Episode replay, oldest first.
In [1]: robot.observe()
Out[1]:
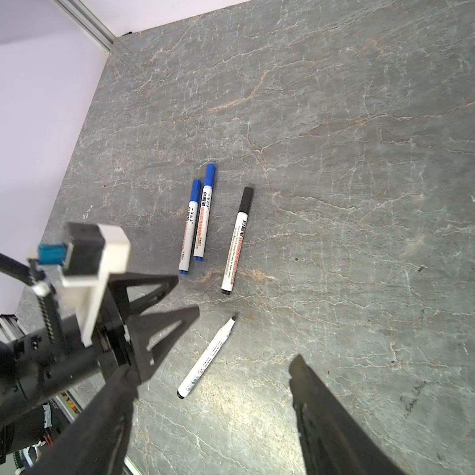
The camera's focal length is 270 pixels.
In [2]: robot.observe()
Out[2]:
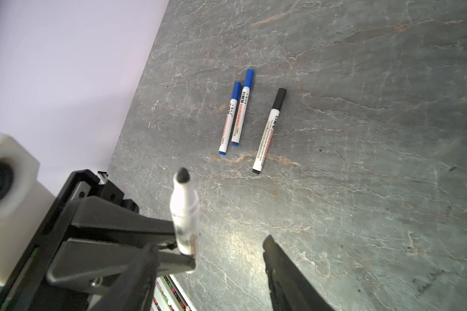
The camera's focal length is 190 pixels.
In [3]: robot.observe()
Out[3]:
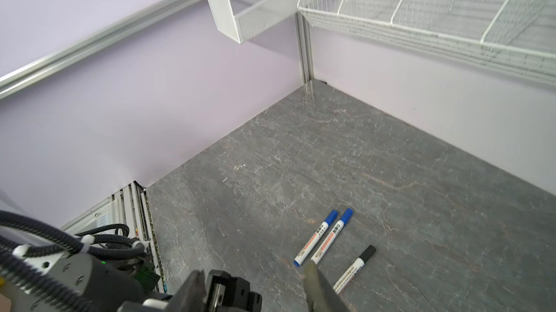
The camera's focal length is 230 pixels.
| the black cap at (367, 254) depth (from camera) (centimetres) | 42.1 |
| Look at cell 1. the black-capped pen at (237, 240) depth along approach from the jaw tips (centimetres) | 24.2 |
